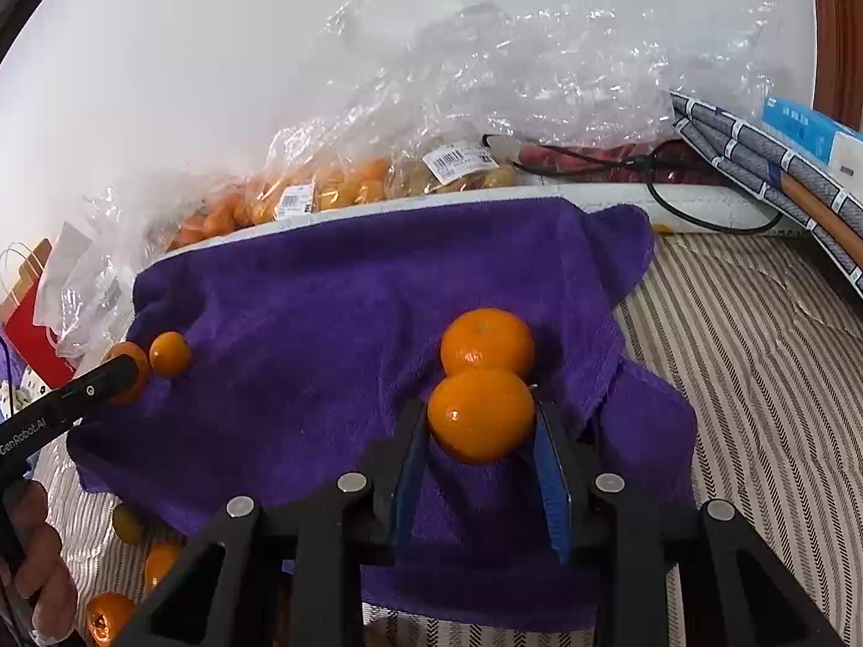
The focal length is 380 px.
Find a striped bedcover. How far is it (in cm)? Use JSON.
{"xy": [783, 321], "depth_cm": 16.9}
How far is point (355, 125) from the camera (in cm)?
32.2
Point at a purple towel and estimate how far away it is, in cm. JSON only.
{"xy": [312, 332], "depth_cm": 20.9}
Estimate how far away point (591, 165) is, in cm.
26.1
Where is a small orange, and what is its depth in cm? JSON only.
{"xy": [169, 354], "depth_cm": 19.0}
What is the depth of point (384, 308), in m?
0.21
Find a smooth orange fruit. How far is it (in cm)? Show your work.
Pixel: (478, 412)
Opposite edges: (467, 370), (497, 460)
Apparent size = sqrt((497 - 467)^2 + (460 - 370)^2) = 95 px
Physical size ≈ 2.9 cm
Distance from the camera = focal length * physical size / apparent size = 380 * 2.9 / 95 = 11.6 cm
